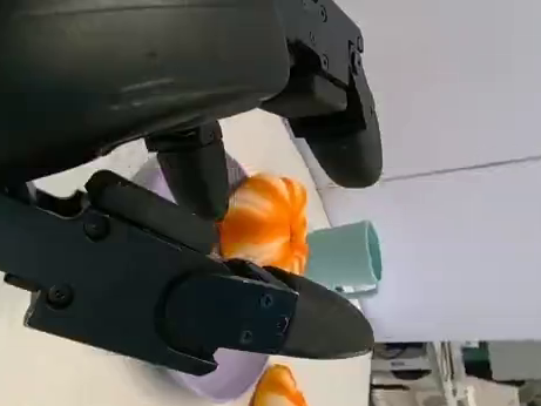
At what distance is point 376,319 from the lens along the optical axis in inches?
34.96

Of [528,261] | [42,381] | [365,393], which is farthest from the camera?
[365,393]

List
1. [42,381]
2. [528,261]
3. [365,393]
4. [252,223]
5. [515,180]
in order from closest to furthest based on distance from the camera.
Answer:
[42,381], [252,223], [515,180], [528,261], [365,393]

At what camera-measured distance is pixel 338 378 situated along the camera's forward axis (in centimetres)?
68.2

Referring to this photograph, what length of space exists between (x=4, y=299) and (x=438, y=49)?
0.50 metres

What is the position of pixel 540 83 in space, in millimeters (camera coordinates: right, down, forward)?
(311, -138, 514)

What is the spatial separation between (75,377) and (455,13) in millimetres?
501

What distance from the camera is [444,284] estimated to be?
76.9 cm

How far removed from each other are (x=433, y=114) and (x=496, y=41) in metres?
0.11

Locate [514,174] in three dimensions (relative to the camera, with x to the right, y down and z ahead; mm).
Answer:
(324, -38, 596)

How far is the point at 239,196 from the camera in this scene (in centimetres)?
41.1

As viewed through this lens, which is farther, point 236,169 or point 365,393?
point 365,393

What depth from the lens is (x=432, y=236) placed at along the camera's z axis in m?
0.71

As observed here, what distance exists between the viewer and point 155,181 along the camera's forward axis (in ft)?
1.11

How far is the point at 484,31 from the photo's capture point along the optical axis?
50.1 centimetres

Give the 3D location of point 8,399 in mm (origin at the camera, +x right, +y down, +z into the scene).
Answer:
(-125, 95, 226)

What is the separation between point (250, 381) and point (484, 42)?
438 millimetres

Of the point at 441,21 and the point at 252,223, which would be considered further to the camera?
the point at 441,21

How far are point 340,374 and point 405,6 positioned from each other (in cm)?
52.1

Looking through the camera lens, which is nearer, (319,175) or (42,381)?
(42,381)

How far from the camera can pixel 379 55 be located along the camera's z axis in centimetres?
55.9

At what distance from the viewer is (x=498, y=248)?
2.239ft

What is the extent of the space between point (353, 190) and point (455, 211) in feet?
0.50
